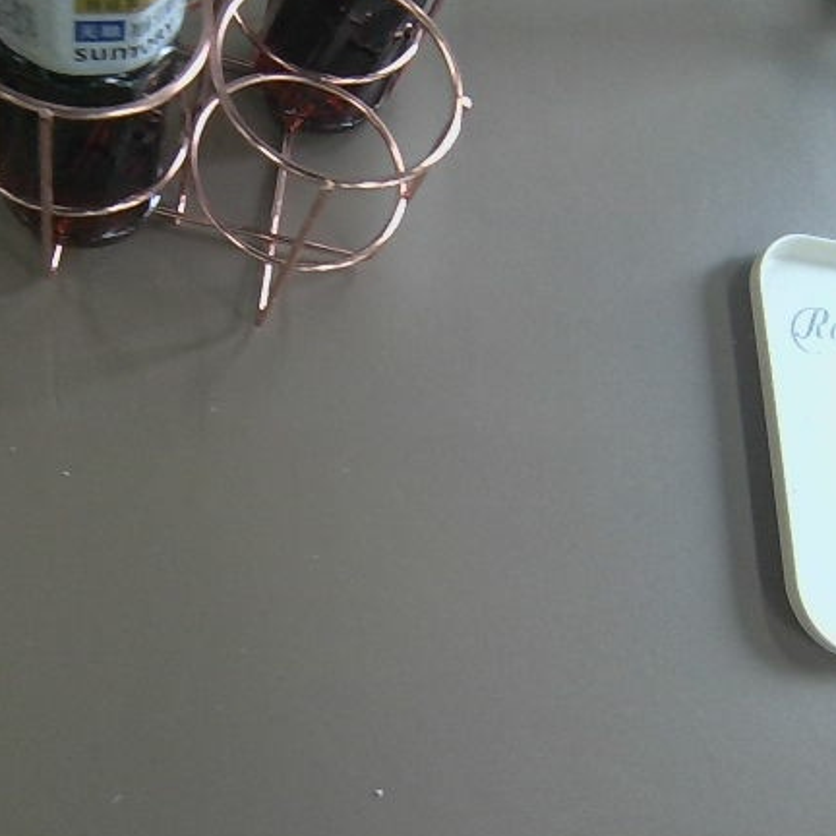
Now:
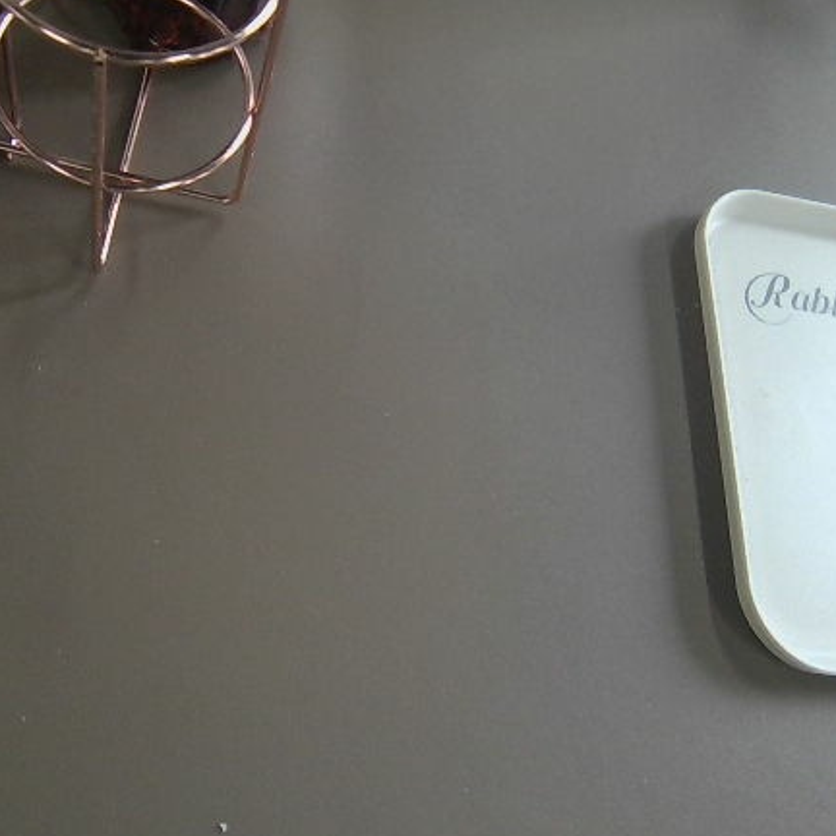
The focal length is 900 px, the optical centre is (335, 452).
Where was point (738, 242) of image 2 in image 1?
[786, 280]
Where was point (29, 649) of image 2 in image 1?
[223, 648]
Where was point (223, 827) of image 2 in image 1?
[379, 793]
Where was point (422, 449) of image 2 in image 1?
[527, 472]
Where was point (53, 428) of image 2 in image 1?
[228, 461]
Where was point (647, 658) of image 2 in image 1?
[713, 647]
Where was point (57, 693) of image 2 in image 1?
[247, 684]
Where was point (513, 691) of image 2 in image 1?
[606, 676]
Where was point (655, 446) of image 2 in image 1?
[717, 464]
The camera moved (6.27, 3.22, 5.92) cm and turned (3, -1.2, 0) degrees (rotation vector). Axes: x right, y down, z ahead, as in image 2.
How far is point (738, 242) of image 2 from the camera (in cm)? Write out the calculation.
Match in image 1: (786, 280)
Lens distortion: small
With the camera's turn undone = (786, 280) rotated by (-3, 1.2, 0) degrees = (806, 327)
Parallax in y = 327 - 242 = 85 px
Pixels from centre = 327 - 452 = -125 px
Depth = (focal length * move down - pixels from centre * move ahead) / parallax = (900 * 3.22 - (-125) * 5.92) / 85 = (2898 - (-740)) / 85 = 3638 / 85 = 42.8 cm
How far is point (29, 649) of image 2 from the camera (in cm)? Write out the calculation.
Match in image 1: (223, 648)
Lens distortion: small
With the camera's turn undone = (223, 648) rotated by (-3, 1.2, 0) degrees = (241, 697)
Parallax in x = 241 - 29 = 212 px
Pixels from centre = 241 - 335 = -94 px
Depth = (focal length * move right - pixels from centre * move ahead) / parallax = (900 * 6.27 - (-94) * 5.92) / 212 = (5643 - (-556.48)) / 212 = 6199.48 / 212 = 29.2 cm
